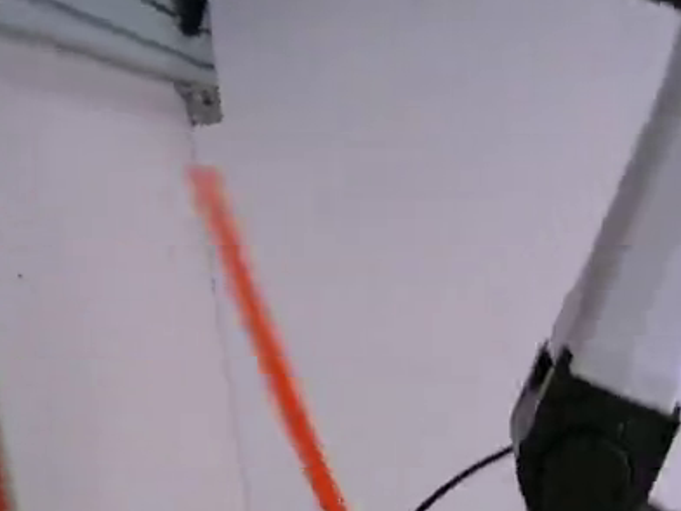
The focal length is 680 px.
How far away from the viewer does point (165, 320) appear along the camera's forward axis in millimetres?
719

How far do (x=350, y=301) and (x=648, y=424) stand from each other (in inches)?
22.86

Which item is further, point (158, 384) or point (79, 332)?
point (158, 384)

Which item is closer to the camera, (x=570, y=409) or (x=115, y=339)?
(x=570, y=409)

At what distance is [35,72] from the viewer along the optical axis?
1.812ft

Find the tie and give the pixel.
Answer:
[296,433]

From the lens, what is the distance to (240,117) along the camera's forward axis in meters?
0.820

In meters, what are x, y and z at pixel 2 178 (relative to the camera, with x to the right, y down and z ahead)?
(-0.229, -0.052, 0.501)

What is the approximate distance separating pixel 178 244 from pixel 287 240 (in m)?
0.129

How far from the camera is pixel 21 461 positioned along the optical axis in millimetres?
485

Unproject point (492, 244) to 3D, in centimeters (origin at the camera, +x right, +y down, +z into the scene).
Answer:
(17.9, -1.3, 78.9)

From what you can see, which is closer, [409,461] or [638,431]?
[638,431]

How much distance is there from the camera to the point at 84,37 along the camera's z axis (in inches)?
21.98

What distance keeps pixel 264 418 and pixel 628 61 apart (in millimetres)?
604

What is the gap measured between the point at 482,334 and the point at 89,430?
444mm

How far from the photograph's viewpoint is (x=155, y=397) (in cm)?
68.0

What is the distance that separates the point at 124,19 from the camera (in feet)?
2.034

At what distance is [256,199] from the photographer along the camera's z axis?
829mm
